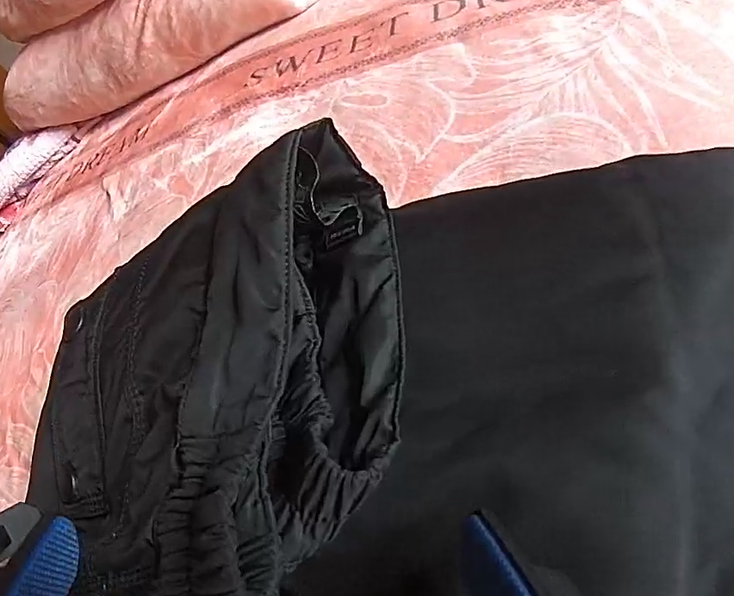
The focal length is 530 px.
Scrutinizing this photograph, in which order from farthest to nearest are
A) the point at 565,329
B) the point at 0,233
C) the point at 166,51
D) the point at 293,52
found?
the point at 0,233, the point at 166,51, the point at 293,52, the point at 565,329

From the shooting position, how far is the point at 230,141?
1.491 ft

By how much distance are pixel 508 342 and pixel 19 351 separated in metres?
0.514

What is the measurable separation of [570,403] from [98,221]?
54.3cm

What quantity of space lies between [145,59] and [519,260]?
26.54 inches

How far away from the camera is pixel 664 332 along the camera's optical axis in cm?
13.2

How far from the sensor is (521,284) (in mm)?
162

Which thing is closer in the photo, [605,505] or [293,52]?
[605,505]

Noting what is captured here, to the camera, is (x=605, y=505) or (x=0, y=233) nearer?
(x=605, y=505)

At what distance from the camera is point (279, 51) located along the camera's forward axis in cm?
53.9

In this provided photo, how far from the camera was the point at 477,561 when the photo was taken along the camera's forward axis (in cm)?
10.0

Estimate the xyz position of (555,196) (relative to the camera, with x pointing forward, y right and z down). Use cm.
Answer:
(16.7, 6.3, -3.5)

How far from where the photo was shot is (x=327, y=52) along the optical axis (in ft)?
1.554

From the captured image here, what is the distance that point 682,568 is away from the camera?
103 mm

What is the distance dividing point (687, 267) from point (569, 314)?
41mm

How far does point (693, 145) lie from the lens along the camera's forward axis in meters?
0.223

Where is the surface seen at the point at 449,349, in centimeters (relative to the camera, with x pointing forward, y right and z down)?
(16.5, 2.6, 1.6)

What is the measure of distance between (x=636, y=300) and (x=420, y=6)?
0.406 metres

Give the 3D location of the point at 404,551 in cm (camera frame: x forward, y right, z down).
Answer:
(14.6, 1.3, 7.5)

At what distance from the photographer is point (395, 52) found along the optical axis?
40.7cm

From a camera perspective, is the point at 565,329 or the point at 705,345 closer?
the point at 705,345

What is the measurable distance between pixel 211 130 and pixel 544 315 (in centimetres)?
43.2

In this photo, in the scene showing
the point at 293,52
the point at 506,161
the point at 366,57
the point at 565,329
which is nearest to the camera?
the point at 565,329
